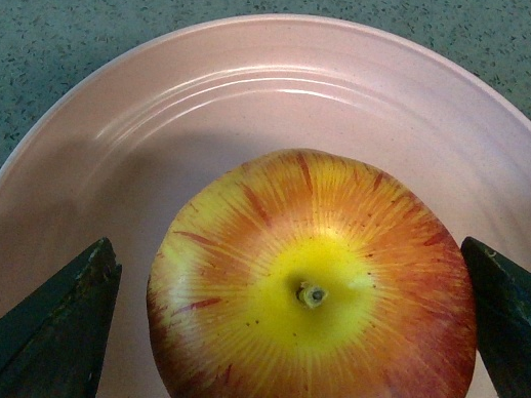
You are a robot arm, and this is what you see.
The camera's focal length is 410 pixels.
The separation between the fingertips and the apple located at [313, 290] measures 3cm.
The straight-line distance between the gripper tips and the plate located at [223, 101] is 7cm.
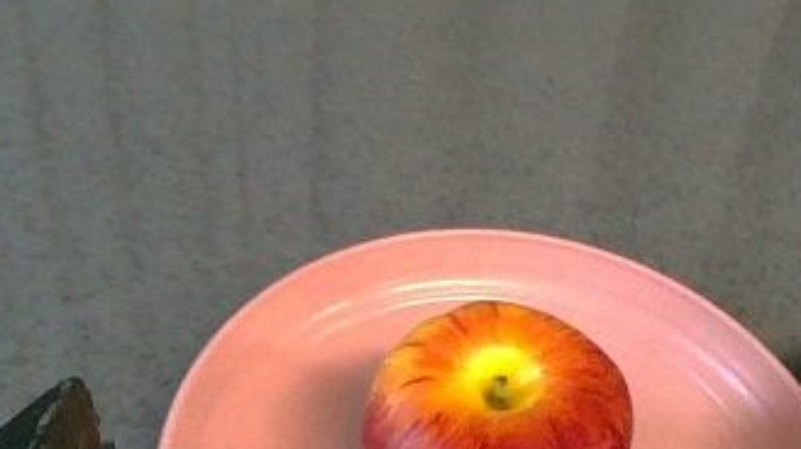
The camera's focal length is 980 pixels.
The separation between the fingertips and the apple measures 14cm.
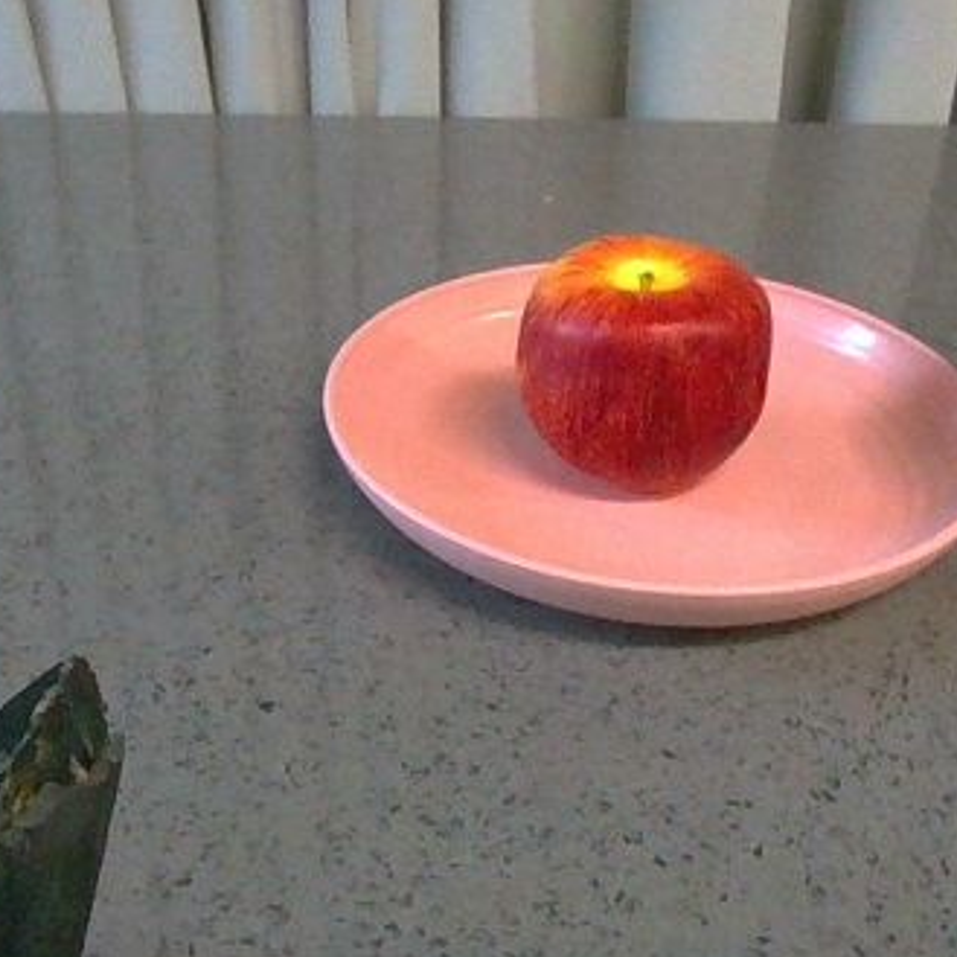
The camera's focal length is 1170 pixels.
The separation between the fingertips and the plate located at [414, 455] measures 25cm.
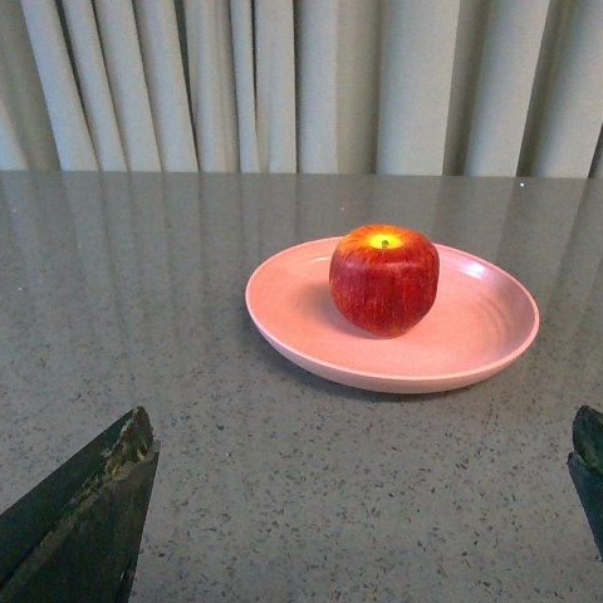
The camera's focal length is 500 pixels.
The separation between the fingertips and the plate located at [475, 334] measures 26cm.
